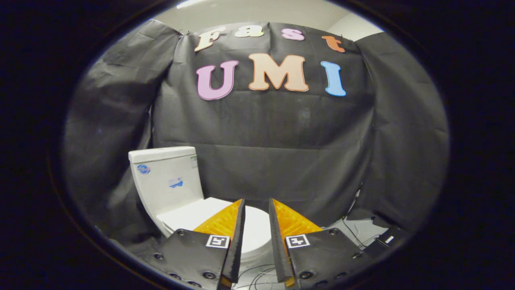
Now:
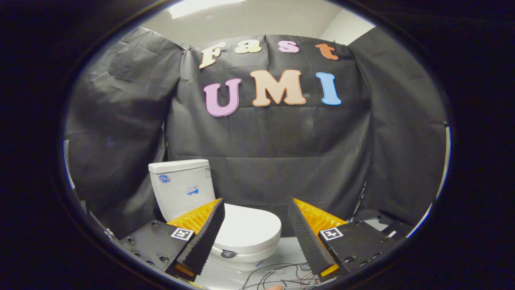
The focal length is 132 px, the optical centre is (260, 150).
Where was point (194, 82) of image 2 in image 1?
[187, 64]
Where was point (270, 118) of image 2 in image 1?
[267, 103]
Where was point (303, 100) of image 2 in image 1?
[305, 87]
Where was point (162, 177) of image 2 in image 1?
[141, 168]
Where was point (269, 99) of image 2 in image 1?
[268, 83]
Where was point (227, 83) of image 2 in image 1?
[222, 65]
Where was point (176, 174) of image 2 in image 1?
[157, 164]
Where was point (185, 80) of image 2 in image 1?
[178, 63]
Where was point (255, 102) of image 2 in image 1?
[251, 85]
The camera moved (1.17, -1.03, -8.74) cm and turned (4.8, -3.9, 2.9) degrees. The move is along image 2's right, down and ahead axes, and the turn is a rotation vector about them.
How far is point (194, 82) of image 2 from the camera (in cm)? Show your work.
Same point in image 1: (187, 64)
Lens distortion: too large to triangulate
Estimated depth ≈ 84.1 cm
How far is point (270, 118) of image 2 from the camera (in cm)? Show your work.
Same point in image 1: (267, 103)
Lens distortion: too large to triangulate
Estimated depth ≈ 78.1 cm
